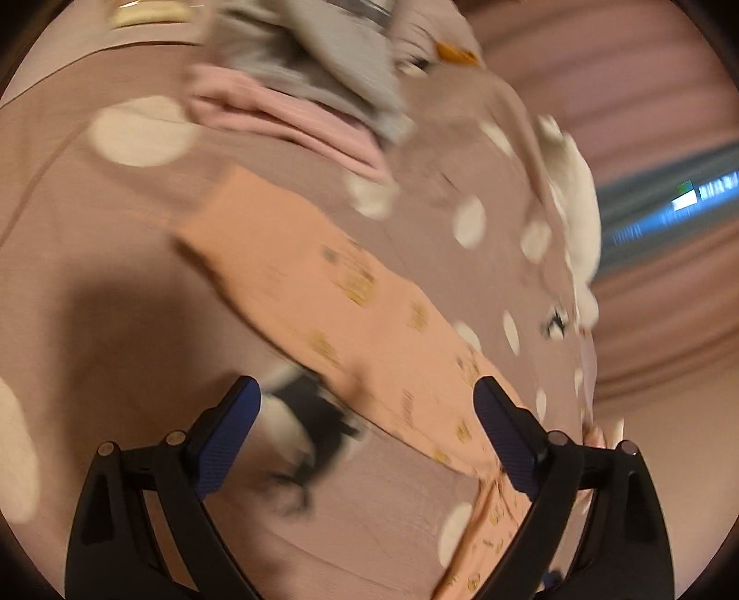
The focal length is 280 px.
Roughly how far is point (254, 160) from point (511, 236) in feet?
1.23

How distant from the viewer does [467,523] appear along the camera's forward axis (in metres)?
0.19

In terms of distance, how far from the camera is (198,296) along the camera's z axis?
0.11 metres

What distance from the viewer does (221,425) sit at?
0.235ft

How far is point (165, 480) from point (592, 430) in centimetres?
95.6

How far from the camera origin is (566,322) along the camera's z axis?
1.590ft

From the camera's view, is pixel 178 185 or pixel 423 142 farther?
pixel 423 142

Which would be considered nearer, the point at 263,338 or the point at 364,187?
the point at 263,338

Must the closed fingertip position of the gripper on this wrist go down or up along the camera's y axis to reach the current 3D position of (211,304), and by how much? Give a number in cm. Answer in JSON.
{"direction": "up", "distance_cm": 3.4}

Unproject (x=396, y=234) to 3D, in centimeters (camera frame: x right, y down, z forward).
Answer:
(2.2, -5.5, 22.4)

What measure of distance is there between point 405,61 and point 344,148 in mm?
364

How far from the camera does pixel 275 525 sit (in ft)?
0.31

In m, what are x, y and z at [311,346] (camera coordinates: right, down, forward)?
(-0.030, 0.023, 0.141)

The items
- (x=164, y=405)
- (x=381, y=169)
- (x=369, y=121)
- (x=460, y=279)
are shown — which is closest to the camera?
(x=164, y=405)

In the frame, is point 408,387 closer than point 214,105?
No

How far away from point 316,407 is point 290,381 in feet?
0.07

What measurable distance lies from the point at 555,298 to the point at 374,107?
488 millimetres

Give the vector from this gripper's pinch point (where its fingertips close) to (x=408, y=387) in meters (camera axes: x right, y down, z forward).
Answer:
(0.027, 0.024, 0.057)

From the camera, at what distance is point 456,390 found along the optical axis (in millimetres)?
232

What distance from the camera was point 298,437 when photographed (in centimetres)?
12.2

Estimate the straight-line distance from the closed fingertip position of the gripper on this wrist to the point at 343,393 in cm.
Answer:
2.6

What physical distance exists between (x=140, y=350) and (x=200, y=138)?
0.365 feet

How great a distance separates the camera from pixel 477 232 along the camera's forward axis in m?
0.33

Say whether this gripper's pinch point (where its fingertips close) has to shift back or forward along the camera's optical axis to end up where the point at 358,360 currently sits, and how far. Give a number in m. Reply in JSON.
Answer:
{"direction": "forward", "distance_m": 0.031}

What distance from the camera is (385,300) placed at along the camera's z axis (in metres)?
0.20

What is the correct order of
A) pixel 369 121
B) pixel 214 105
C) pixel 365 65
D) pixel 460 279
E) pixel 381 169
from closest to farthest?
pixel 214 105
pixel 365 65
pixel 369 121
pixel 381 169
pixel 460 279

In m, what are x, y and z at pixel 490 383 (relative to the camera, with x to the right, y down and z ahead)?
(0.043, 0.029, 0.092)
